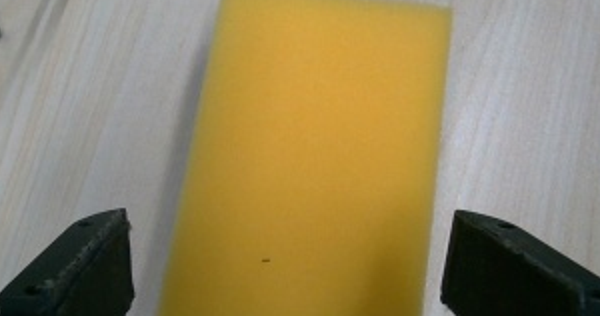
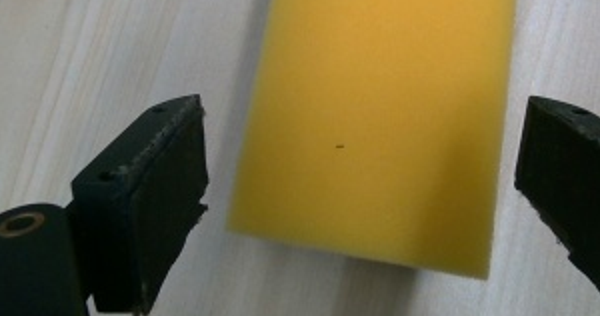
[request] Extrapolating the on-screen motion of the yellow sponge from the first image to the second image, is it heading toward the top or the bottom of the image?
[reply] the top
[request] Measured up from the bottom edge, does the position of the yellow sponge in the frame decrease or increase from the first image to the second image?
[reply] increase
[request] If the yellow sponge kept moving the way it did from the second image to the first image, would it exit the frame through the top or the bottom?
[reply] the bottom
